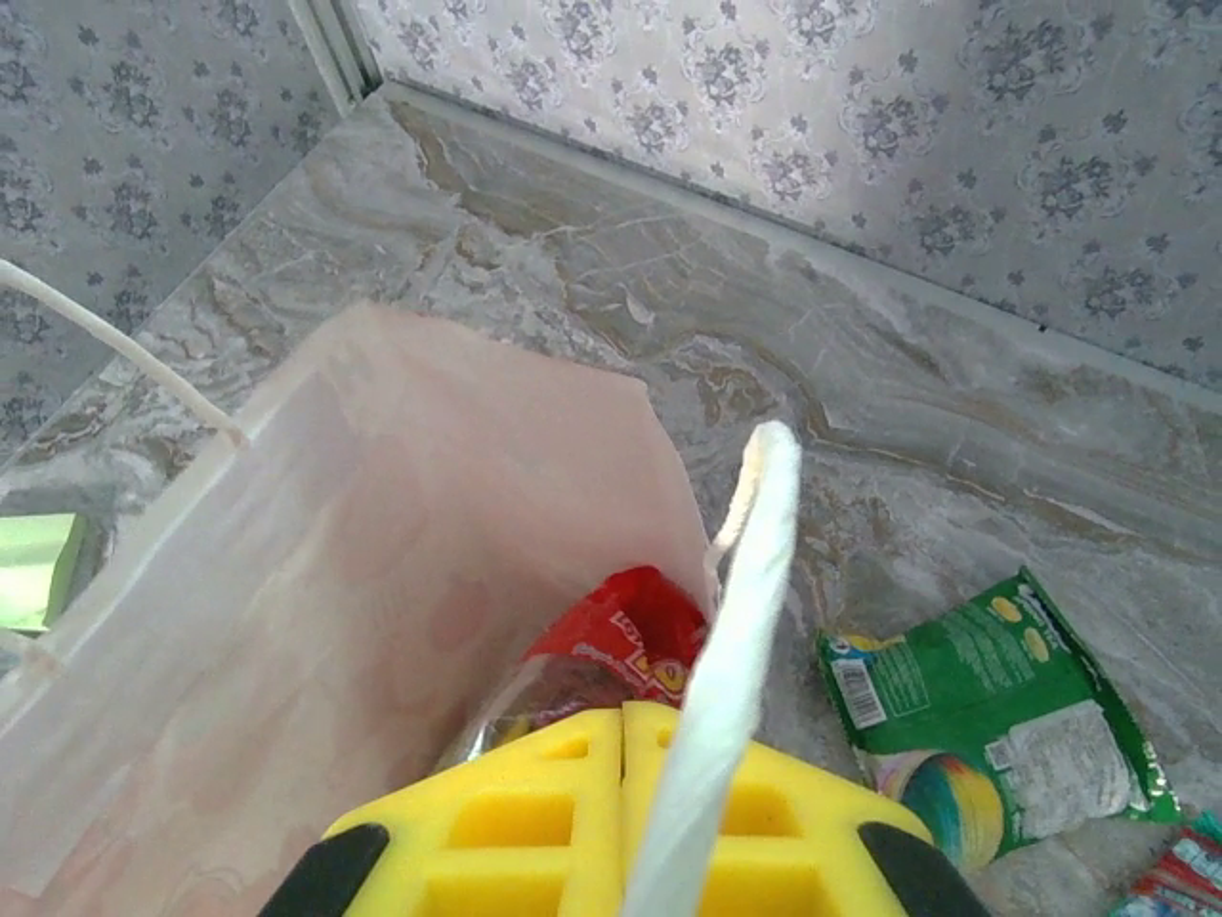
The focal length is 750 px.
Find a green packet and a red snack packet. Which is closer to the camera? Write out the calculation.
Green packet: pixel (986, 721), depth ≈ 37.0 cm
Red snack packet: pixel (625, 644), depth ≈ 23.2 cm
Depths: 23.2 < 37.0
Closer: red snack packet
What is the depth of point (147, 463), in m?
0.521
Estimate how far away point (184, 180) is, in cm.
61.4
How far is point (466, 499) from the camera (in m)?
0.286
